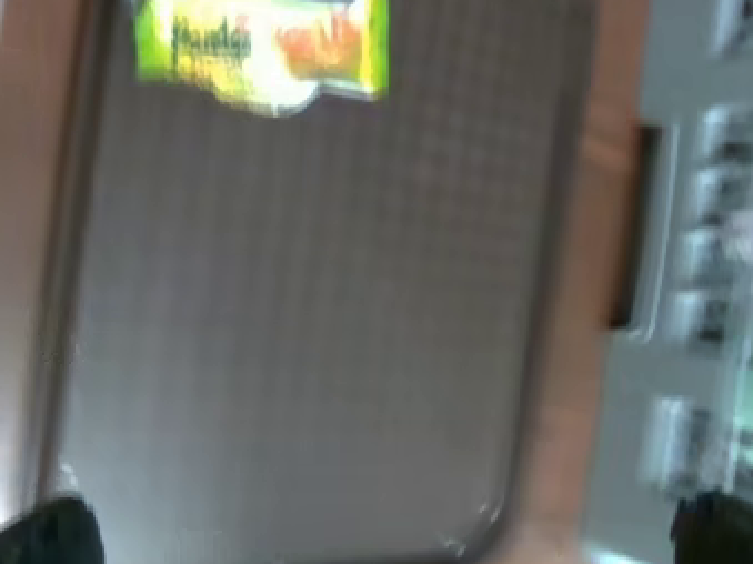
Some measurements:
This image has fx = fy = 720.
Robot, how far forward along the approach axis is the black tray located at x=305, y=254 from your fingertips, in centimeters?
28.6 centimeters.
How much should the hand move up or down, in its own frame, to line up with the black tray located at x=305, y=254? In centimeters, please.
Down by 9.1 centimeters.
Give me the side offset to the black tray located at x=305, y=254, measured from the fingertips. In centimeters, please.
Left by 4.2 centimeters.
